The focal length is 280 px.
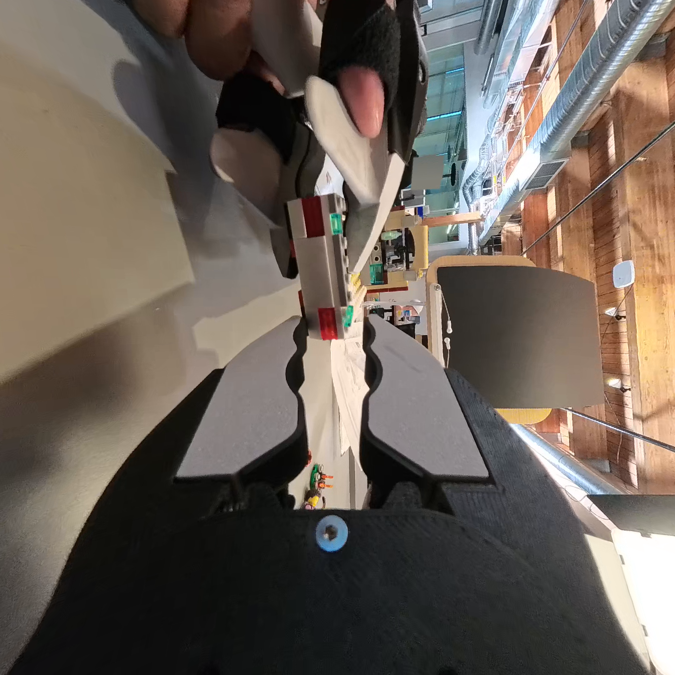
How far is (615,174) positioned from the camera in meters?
2.676

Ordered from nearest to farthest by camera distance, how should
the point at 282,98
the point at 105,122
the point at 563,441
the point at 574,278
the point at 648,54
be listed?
the point at 105,122 < the point at 282,98 < the point at 574,278 < the point at 648,54 < the point at 563,441

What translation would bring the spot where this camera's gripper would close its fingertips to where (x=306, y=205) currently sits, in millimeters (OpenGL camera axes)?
(-12, 47, 24)

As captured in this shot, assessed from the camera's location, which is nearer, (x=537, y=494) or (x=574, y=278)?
(x=537, y=494)

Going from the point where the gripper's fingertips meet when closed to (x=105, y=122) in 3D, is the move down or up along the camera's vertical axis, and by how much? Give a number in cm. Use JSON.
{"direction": "up", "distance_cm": 7.1}

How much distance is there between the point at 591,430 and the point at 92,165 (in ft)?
17.233

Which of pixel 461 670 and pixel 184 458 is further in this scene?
pixel 184 458

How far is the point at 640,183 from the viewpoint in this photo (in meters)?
2.749

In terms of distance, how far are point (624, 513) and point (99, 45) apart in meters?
0.886

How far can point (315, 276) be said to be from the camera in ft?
0.426

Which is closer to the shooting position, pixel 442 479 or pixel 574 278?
pixel 442 479

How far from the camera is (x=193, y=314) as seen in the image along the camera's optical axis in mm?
144

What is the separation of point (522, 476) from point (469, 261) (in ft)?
1.990

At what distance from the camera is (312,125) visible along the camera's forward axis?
0.323ft

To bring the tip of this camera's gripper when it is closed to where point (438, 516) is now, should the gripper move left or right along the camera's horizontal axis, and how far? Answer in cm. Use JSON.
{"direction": "right", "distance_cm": 2.0}

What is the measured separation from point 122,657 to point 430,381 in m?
0.082

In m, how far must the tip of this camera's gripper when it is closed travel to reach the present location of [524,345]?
0.571

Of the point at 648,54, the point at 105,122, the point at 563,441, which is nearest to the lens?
the point at 105,122

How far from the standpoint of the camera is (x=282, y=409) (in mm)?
79

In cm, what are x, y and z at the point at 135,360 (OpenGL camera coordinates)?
(-8.1, -0.9, -11.3)

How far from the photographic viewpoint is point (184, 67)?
14.3 centimetres

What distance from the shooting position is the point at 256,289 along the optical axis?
8.03 inches

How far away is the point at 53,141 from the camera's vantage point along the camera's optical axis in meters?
0.089

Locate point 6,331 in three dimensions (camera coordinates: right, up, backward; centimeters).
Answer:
(-9.0, 0.2, -7.7)

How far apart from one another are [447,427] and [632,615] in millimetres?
832

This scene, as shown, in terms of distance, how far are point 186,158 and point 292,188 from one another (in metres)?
0.054

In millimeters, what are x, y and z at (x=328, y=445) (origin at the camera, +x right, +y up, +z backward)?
(-12, -138, -363)
